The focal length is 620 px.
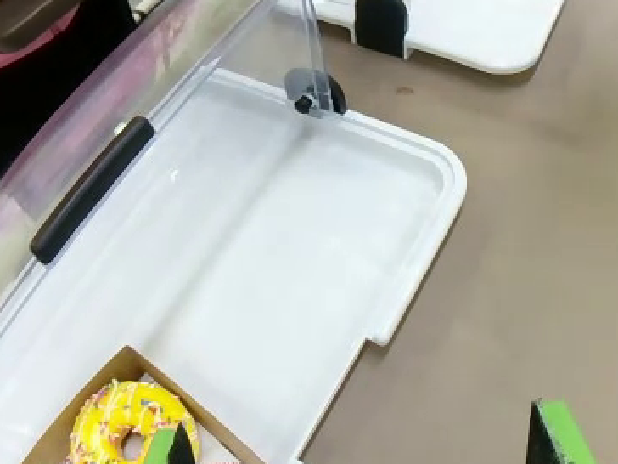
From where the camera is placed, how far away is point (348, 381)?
43.6 cm

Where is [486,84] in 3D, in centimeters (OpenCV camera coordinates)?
(17.1, -14.4, 56.7)

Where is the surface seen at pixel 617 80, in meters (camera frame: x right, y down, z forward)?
(0.310, -0.155, 0.556)

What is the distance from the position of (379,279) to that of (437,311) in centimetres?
5.1

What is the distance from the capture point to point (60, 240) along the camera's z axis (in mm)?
291

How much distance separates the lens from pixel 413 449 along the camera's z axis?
0.405m

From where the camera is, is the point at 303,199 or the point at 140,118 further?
the point at 303,199

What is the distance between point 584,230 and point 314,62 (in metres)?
0.261

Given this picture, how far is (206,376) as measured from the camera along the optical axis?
445mm

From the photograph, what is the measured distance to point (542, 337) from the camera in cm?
43.5

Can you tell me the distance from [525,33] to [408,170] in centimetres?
21.2

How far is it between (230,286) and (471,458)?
8.84 inches

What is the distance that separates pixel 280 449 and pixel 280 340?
0.082 metres

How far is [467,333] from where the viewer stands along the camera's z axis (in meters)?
0.444

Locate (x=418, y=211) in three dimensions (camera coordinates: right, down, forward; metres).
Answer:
(0.089, -0.017, 0.495)

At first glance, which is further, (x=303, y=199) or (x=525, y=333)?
(x=303, y=199)

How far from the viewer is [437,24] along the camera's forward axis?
0.605m

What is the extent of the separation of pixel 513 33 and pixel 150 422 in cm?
49.7

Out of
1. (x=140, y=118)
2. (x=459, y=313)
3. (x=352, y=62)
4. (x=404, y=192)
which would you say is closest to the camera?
(x=140, y=118)

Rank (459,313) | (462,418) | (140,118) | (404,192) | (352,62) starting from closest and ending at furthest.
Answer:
(140,118), (462,418), (459,313), (404,192), (352,62)

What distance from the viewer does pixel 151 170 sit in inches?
21.73

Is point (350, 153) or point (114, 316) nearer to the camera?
point (114, 316)

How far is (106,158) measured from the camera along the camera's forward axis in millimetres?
307
